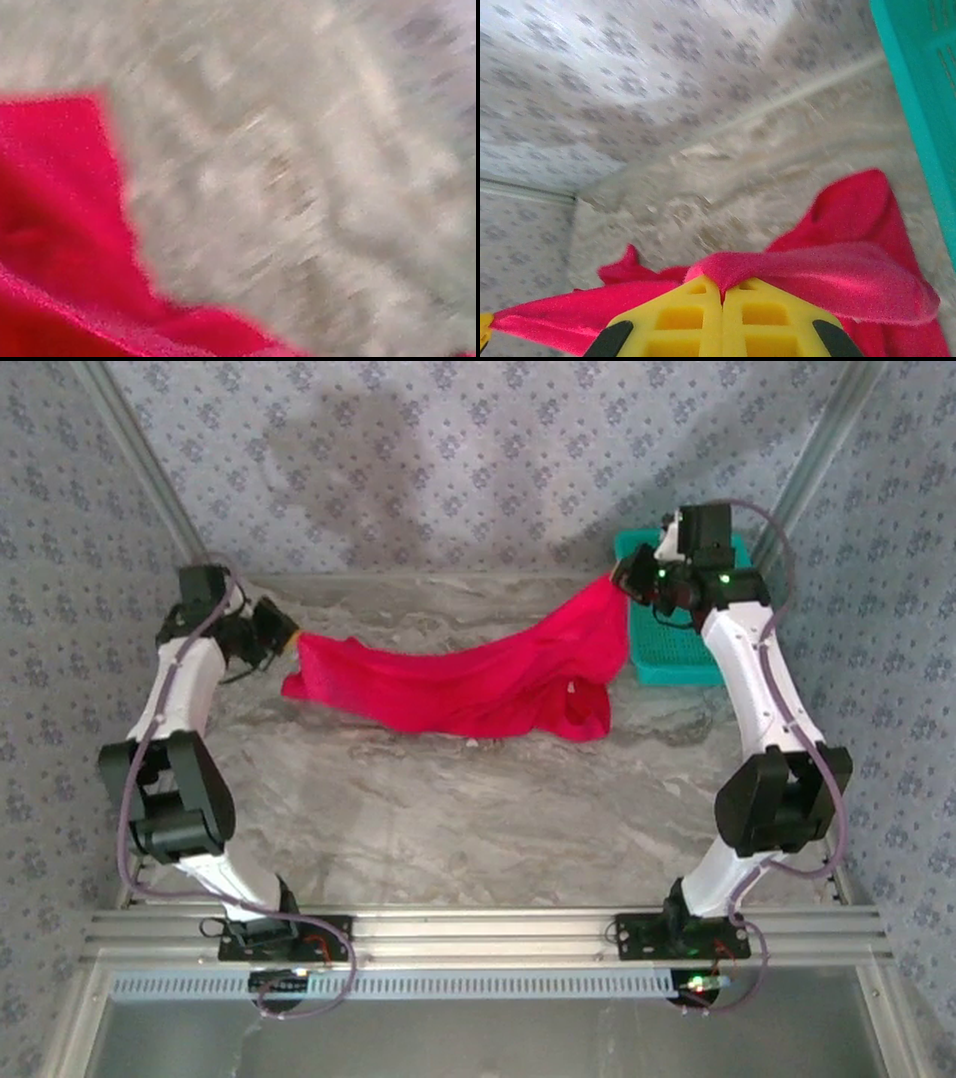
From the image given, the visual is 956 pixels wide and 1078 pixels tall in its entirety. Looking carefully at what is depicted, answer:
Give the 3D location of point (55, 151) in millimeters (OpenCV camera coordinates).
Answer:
(-86, -13, 297)

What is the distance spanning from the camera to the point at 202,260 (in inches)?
14.55

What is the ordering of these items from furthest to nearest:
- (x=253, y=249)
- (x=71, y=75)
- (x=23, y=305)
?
1. (x=253, y=249)
2. (x=71, y=75)
3. (x=23, y=305)

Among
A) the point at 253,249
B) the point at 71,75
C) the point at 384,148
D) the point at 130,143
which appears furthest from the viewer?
the point at 384,148

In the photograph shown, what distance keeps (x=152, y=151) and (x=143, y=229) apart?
4.3cm

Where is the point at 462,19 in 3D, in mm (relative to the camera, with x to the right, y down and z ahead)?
(165, -116, 462)

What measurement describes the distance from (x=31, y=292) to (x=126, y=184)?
3.52 inches

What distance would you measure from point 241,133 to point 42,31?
13.8cm

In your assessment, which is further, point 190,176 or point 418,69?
point 418,69

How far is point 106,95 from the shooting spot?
32.6cm

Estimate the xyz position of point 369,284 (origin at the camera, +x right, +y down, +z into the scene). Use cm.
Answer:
(10.1, 8.2, 48.4)

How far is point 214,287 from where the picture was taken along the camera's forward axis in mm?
375

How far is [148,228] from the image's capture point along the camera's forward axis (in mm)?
343

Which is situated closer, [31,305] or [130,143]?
[31,305]

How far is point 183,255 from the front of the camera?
0.359 m

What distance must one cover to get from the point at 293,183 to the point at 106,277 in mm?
164

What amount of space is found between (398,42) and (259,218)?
0.684 ft

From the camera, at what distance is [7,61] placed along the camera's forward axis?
0.951ft

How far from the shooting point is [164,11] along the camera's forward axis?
1.157 ft

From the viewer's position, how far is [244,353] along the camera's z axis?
0.367 metres

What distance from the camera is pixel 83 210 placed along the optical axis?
11.83 inches

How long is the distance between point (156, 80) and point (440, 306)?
35.1 cm

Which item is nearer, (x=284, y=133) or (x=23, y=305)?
(x=23, y=305)
